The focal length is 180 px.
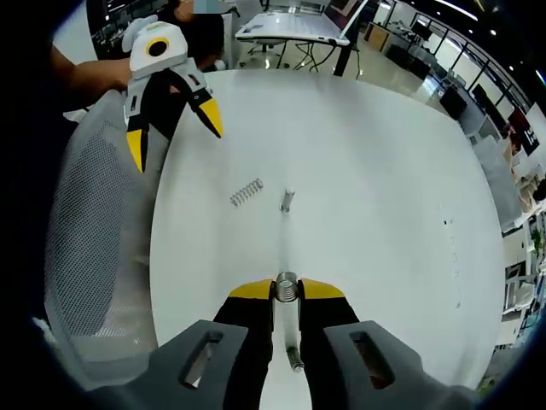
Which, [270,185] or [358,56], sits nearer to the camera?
[270,185]

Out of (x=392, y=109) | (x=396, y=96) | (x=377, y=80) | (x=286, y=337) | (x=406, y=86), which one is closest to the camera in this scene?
(x=286, y=337)

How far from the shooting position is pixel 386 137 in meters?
0.355

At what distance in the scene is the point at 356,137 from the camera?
33.8cm

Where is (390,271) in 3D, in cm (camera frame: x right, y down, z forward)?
(17.7, 11.3, 23.5)

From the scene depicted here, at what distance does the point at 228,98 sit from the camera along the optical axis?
353mm

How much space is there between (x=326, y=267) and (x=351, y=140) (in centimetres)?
25.0

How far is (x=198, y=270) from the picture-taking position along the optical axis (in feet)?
0.701

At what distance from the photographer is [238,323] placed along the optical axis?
61mm

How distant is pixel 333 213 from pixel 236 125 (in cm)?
23.7

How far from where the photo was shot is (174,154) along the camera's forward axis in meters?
0.282

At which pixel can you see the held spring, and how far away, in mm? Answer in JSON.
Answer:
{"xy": [287, 286], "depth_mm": 112}

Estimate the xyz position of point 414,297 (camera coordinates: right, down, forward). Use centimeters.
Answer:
(23.5, 17.0, 21.7)

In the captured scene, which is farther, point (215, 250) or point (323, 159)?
point (323, 159)

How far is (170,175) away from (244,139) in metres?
0.146

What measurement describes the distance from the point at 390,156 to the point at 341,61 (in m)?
0.428

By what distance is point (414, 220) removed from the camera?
276 millimetres

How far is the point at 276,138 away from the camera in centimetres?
31.3
